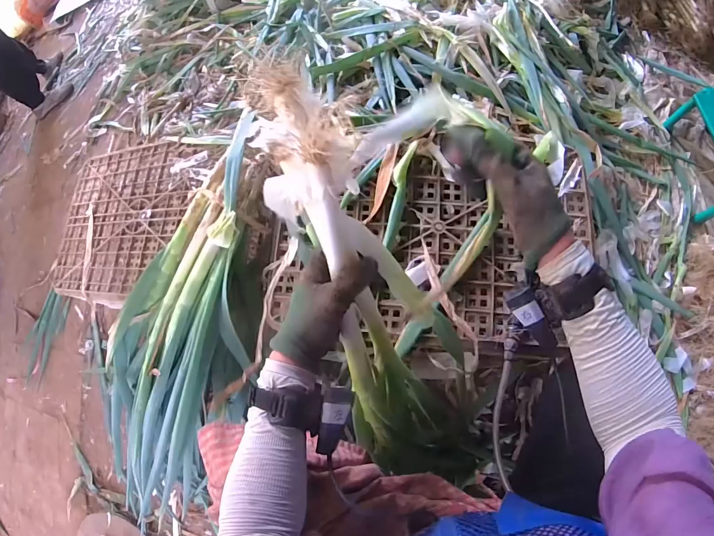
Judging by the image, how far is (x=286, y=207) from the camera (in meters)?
0.379

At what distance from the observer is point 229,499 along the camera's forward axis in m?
0.314

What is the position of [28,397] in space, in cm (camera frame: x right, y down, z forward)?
(-118.3, 43.2, 97.9)

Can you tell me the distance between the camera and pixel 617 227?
0.786 metres

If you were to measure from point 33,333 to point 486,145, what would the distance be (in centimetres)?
148.0

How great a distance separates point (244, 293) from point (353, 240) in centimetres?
38.9

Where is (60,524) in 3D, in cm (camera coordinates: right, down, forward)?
(-103.4, 87.6, 84.9)

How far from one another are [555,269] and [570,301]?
0.105ft

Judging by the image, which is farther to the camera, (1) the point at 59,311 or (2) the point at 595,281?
(1) the point at 59,311

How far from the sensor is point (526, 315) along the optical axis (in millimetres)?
359

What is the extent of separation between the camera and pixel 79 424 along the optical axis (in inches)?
36.92

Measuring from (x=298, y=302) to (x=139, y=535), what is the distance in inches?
38.22

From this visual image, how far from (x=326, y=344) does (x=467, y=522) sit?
0.842 ft

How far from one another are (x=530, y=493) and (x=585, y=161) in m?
0.764

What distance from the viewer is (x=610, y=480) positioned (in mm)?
250

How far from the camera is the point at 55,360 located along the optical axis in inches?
39.44

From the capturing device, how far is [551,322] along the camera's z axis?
1.159 ft

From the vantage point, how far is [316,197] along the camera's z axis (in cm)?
34.7

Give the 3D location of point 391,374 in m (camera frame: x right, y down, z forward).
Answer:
(0.048, 0.143, 0.516)
